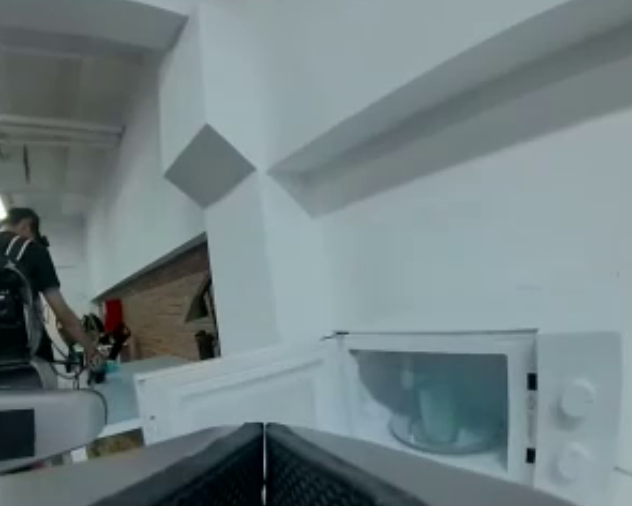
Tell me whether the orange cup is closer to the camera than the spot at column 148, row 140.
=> Not visible
